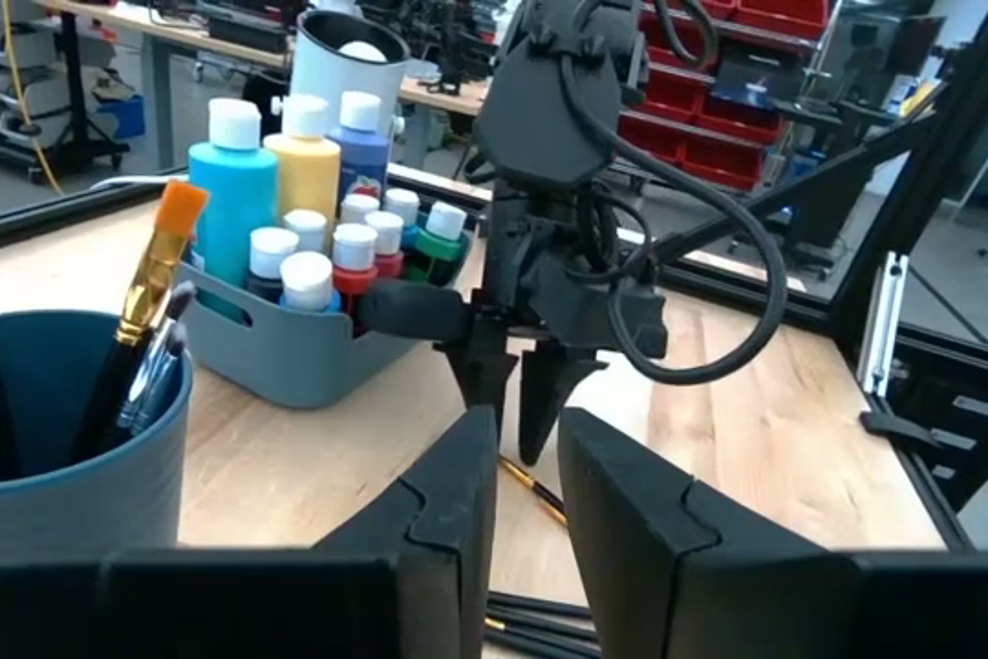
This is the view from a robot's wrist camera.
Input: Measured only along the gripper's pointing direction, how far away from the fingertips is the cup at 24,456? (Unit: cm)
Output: The cup at 24,456: 8 centimetres.
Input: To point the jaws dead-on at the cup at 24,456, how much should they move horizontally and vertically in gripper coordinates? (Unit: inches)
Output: Move 7 inches to the left and 2 inches down.
